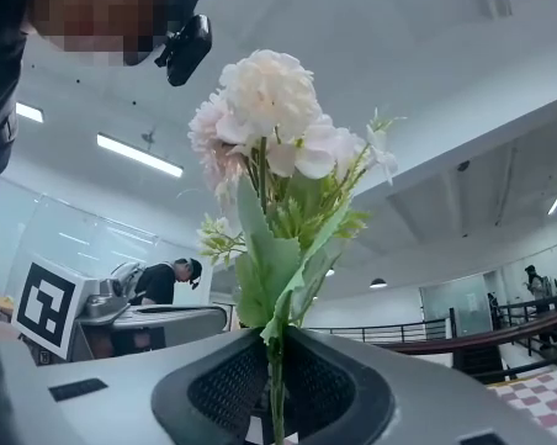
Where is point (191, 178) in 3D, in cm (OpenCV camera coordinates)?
(-165.5, -86.5, 334.3)

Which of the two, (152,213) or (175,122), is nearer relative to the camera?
(175,122)

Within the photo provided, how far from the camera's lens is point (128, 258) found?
8.093ft

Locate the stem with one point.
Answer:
[275,417]

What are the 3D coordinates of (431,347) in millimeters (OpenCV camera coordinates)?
(840, 659, 712)

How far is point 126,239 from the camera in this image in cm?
254.4

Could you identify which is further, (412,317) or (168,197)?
(412,317)

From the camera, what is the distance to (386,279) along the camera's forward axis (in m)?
4.798

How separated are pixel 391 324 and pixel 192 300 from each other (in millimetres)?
5167

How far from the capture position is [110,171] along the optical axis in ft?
8.568

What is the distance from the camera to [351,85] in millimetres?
2013

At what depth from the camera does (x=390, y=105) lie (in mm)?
1520

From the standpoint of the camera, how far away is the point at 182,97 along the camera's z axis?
2163mm

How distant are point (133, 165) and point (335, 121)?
3.265 metres

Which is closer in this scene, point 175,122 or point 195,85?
point 195,85

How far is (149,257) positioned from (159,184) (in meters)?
1.348

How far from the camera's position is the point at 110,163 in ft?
8.284

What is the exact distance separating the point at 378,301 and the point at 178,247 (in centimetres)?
547.0
